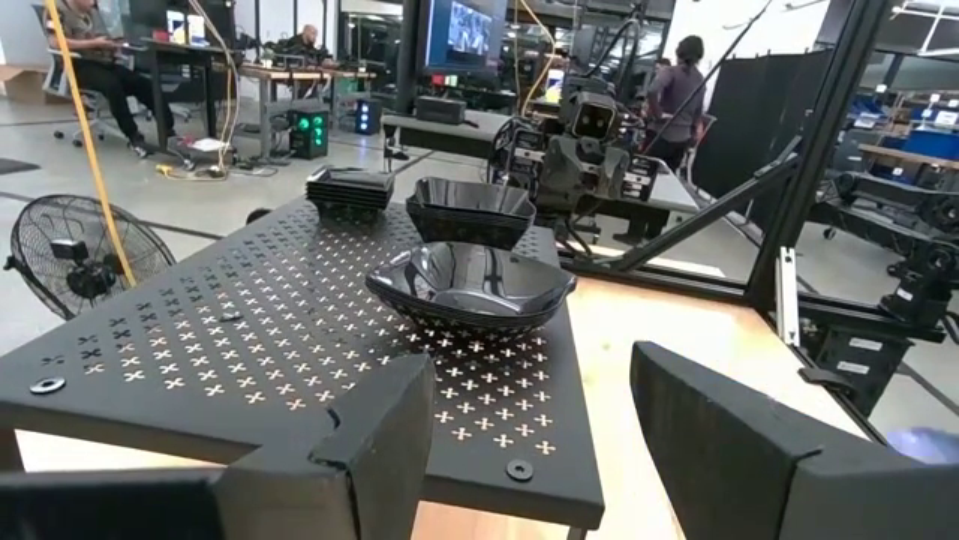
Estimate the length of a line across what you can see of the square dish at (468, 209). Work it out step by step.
Real size ≈ 8.9 cm
Edge pixels: (406, 207), (532, 221)
Size in the image = sqrt((532 - 406)^2 + (221 - 207)^2) = 127 px
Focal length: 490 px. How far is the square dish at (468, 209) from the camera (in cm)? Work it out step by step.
Depth = focal length * real size / size in the image = 490 * 8.9 / 127 = 34.3 cm
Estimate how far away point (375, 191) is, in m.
0.383
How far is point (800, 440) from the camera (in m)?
0.062
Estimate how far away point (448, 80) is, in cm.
125.7
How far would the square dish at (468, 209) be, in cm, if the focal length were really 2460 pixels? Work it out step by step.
Depth = focal length * real size / size in the image = 2460 * 8.9 / 127 = 172.4 cm
